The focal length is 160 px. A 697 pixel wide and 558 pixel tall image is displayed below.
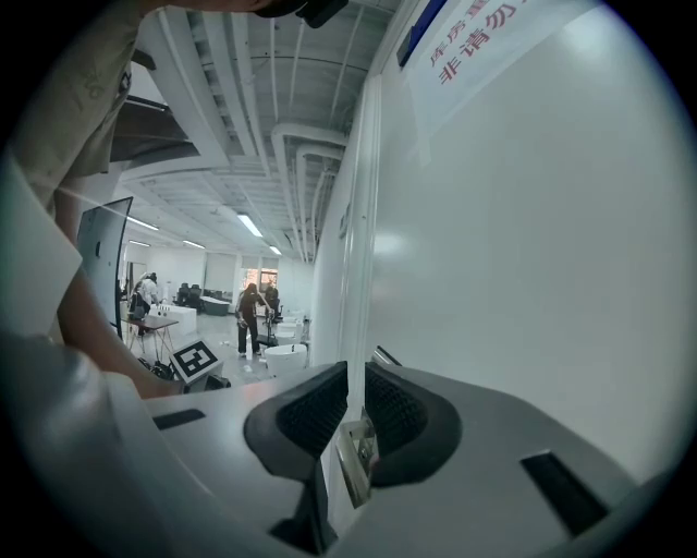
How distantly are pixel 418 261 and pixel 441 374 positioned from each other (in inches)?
4.67

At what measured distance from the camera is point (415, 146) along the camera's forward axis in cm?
18.2

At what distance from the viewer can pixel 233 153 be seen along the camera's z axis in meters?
1.135

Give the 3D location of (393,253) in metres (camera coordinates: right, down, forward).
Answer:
(0.061, -0.045, 0.235)

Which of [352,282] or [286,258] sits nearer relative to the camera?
[352,282]

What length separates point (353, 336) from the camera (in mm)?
342

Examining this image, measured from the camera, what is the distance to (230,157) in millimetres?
1138

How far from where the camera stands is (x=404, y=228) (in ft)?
0.690

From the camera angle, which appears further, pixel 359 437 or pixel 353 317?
pixel 353 317

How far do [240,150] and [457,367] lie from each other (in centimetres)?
207.5

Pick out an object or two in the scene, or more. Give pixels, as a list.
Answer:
- door handle (357, 457)

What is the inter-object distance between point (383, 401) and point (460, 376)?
2.79 inches

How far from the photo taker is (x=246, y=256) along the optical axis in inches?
143.81

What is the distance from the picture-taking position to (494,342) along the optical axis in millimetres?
85

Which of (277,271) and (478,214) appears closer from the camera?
(478,214)

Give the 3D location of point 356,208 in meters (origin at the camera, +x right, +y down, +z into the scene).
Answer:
(0.011, -0.182, 0.379)

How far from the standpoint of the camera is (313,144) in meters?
0.987

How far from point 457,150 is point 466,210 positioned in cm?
6.6
